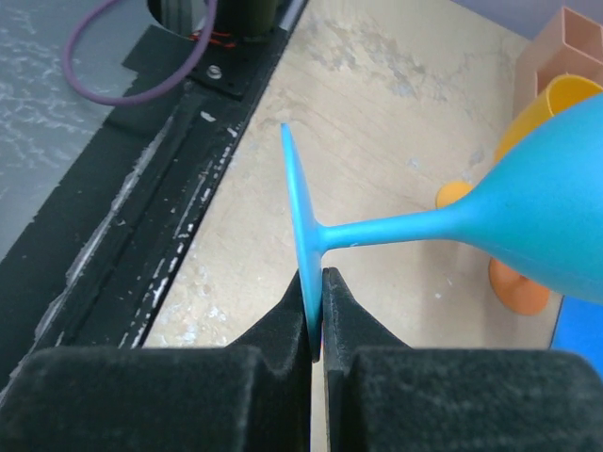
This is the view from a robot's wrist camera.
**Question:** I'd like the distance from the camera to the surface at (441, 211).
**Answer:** Somewhere near 0.131 meters.

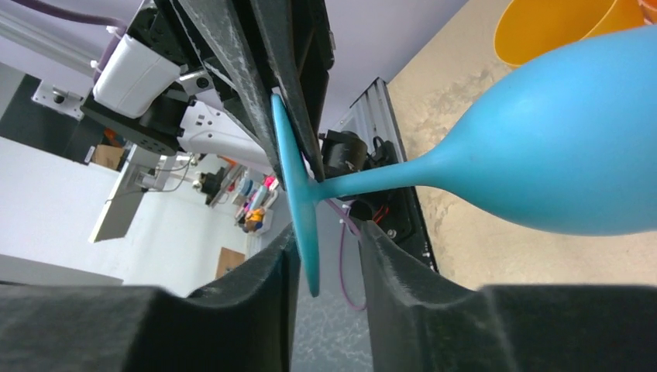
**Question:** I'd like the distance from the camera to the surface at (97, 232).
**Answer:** Somewhere near 1.042 meters.

